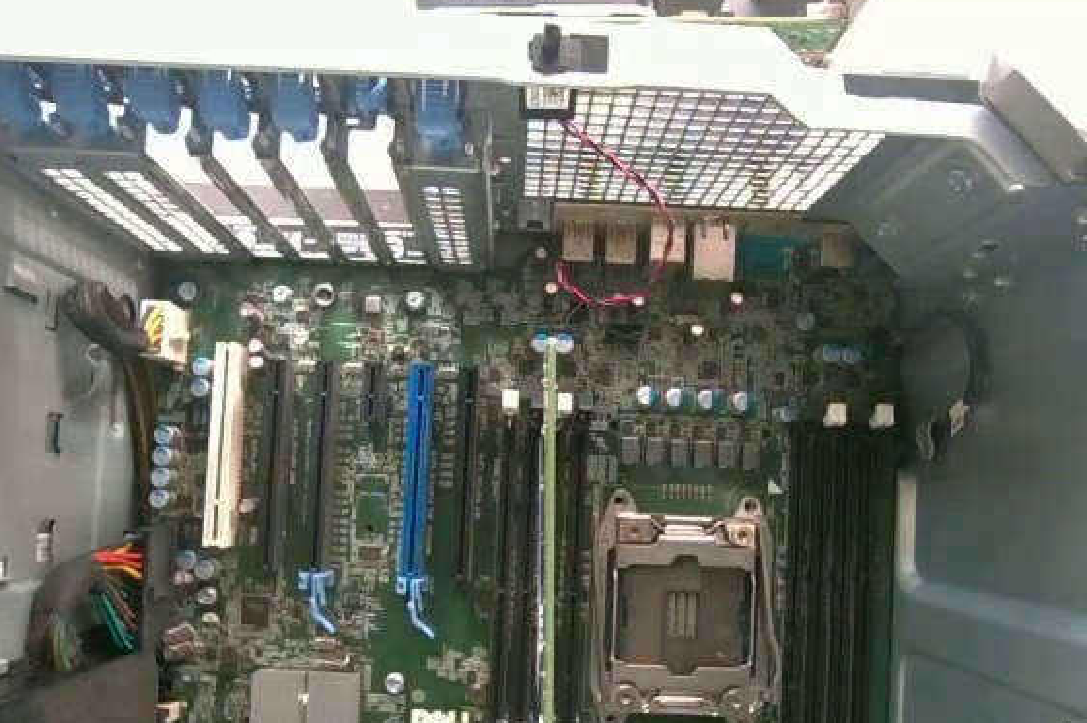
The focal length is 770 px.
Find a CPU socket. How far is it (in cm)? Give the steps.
Pixel: (681, 632)
Edges: (681, 714), (689, 517)
Span in the image = sqrt((689 - 681)**2 + (714 - 517)**2) = 197 px
Actual span ~ 8.2 cm
Depth = focal length * actual span / span in the image = 770 * 8.2 / 197 = 32.1 cm
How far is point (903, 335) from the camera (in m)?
0.327
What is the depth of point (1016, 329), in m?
0.256
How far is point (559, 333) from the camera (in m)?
0.333
